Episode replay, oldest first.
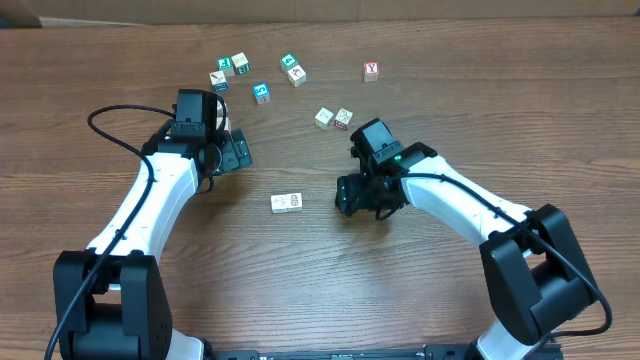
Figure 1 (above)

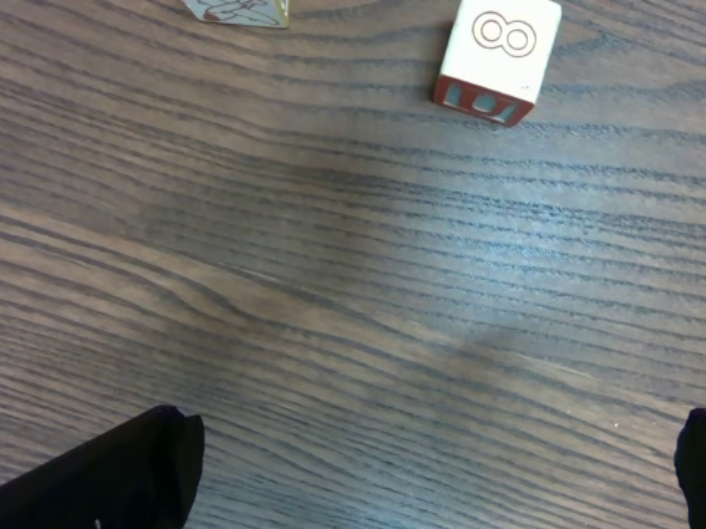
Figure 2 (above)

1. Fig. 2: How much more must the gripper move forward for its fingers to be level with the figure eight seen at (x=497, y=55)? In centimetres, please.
8.1
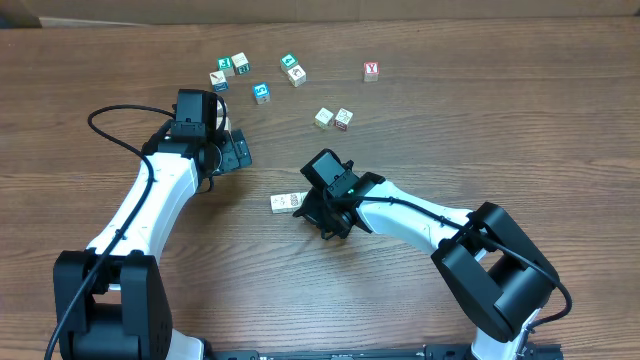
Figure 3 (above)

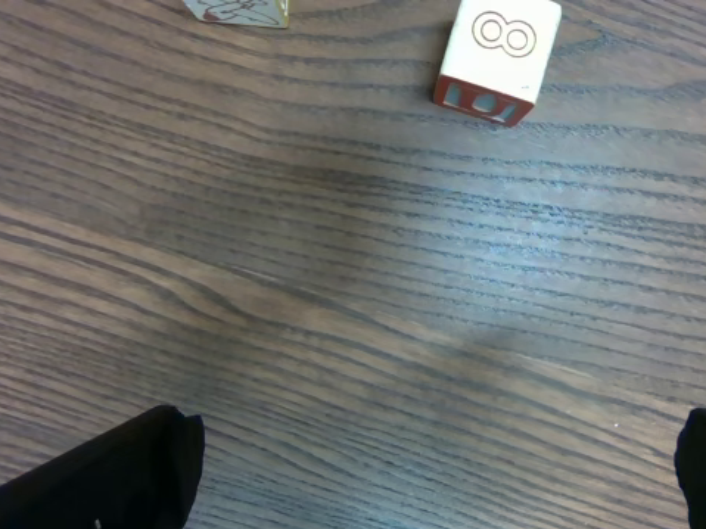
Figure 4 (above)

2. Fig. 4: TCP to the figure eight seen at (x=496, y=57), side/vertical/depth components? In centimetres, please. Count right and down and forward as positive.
2.3, -6.6, 8.5
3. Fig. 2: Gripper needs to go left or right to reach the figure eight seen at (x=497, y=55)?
right
